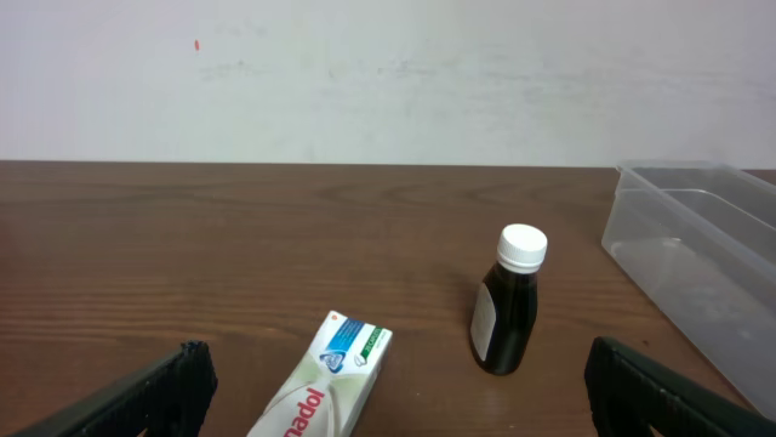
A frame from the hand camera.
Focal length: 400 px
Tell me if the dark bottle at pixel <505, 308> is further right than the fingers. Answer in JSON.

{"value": true}

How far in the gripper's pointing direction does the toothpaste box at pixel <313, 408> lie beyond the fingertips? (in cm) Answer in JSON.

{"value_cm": 8.9}

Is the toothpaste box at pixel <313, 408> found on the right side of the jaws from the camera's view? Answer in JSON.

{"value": false}

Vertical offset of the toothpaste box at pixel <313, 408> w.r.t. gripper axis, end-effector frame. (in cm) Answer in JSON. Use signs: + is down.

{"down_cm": 13.1}

